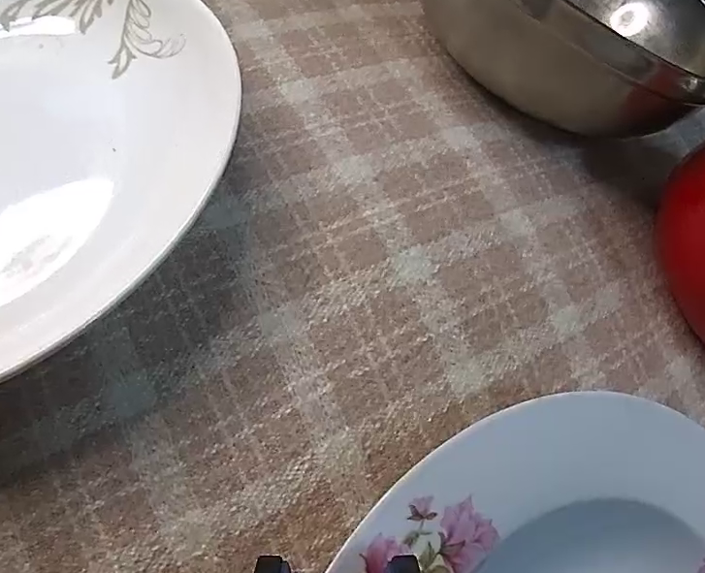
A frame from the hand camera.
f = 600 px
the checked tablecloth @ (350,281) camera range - 18.0 centimeters.
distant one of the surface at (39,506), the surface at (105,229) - The surface at (105,229).
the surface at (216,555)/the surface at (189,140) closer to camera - The surface at (216,555).
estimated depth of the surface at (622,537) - 15.3 centimeters.
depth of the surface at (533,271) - 20.5 centimeters.
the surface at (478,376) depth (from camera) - 18.0 centimeters.
